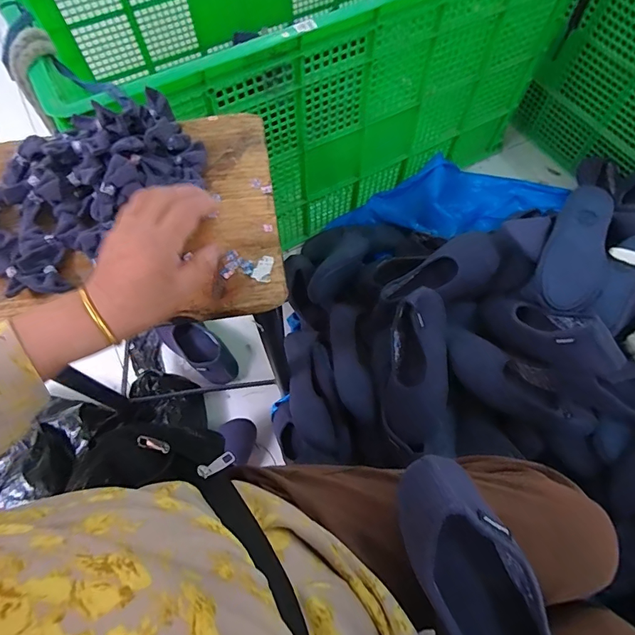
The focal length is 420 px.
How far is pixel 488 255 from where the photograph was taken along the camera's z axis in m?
0.74

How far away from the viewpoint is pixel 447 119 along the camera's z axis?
3.274 feet

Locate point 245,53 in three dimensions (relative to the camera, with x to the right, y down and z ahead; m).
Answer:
(-0.105, -0.384, 0.609)

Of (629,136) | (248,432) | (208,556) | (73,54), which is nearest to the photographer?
(208,556)

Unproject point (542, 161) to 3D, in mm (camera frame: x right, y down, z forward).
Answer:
(655, -452, 1216)

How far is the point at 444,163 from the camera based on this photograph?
3.502ft

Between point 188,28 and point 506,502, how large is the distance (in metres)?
1.40

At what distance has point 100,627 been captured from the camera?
16.9 cm

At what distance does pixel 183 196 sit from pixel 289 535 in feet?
1.00

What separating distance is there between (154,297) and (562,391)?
0.66 m

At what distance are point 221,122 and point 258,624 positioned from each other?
558 mm

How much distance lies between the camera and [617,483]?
685 mm

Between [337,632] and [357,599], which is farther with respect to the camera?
[357,599]

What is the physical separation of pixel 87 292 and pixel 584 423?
0.73 meters

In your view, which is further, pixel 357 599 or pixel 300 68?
pixel 300 68

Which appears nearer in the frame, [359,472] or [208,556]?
[208,556]

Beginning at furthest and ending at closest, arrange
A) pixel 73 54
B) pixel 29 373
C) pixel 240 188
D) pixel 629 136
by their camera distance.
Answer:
pixel 73 54
pixel 629 136
pixel 240 188
pixel 29 373

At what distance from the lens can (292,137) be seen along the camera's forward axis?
0.81 meters

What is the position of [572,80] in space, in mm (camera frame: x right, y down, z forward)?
(653, -605, 1069)

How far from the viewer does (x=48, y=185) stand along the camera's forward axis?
0.48 m

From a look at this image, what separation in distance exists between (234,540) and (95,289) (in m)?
0.23

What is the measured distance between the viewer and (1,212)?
50.2cm

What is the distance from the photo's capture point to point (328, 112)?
80.5cm
